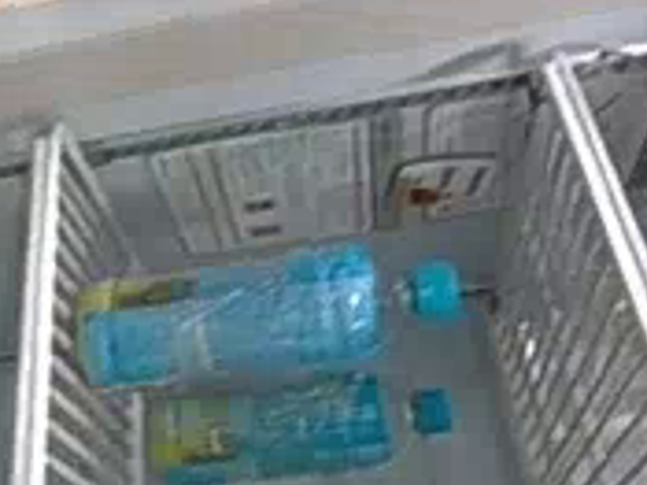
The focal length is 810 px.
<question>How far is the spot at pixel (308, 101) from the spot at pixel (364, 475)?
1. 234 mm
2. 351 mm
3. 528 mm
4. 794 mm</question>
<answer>2</answer>
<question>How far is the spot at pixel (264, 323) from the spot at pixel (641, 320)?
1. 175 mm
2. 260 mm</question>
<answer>1</answer>
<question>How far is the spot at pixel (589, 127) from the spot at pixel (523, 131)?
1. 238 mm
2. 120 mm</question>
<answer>2</answer>
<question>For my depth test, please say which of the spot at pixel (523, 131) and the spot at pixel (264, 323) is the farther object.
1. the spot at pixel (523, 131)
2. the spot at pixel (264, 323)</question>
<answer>1</answer>
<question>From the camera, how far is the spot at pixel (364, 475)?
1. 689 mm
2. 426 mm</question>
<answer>1</answer>
